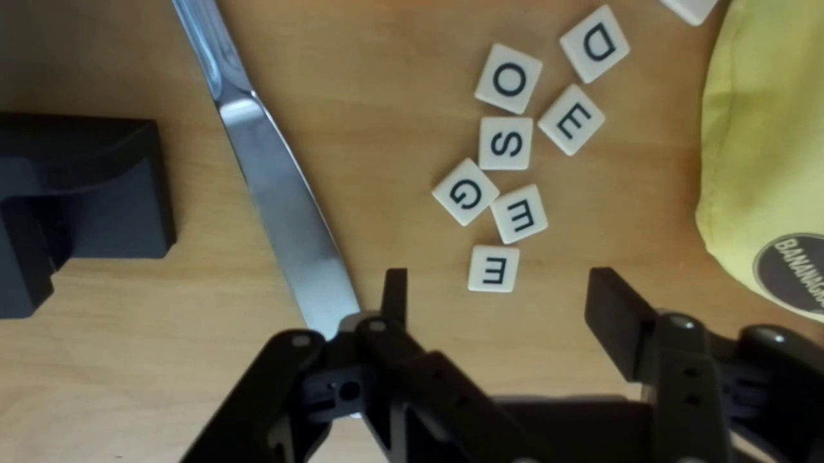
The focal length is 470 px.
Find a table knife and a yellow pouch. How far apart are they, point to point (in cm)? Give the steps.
Table knife: pixel (282, 200), depth: about 16.4 cm
Yellow pouch: pixel (766, 147), depth: about 15.8 cm
Offset across the image: about 16.4 cm
Depth offset = 16.4 - 15.8 = 0.6 cm
Total distance = sqrt(offset across the image^2 + depth offset^2) = sqrt(16.4^2 + 0.6^2) = 16.4 cm
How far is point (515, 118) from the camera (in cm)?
16.6
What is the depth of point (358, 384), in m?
0.116
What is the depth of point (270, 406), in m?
0.091
